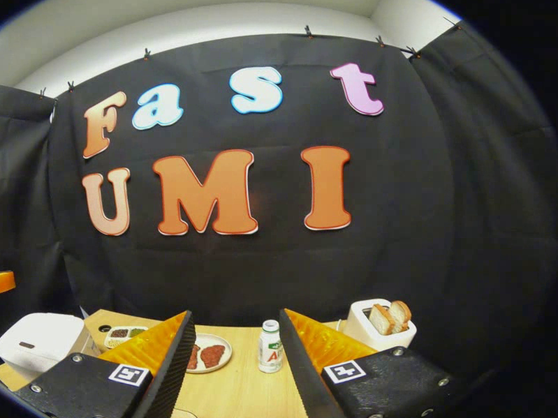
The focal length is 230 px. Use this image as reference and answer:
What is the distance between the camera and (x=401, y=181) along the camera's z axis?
2.384 ft

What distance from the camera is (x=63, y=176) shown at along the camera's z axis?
0.64 metres

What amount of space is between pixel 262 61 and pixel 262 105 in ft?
0.78

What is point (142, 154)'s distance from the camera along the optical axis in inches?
27.04

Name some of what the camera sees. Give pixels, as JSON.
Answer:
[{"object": "rice cooker", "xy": [37, 341]}]

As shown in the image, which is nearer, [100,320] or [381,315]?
[381,315]

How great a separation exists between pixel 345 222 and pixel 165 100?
0.83m

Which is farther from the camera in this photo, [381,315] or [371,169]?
[371,169]

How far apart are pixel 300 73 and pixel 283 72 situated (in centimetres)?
6.6

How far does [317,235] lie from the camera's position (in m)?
0.73

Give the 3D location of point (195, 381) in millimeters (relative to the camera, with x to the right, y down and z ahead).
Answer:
(-181, 503, 377)

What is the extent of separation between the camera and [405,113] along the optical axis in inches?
28.32

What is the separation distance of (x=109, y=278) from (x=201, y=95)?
93.3cm

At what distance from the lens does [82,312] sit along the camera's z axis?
71.0 cm

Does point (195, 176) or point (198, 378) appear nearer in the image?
point (198, 378)

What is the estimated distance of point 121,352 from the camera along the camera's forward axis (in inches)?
2.61

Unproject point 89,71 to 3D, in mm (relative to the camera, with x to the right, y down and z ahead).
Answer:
(-1019, -949, 683)

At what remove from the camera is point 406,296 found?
0.75 m
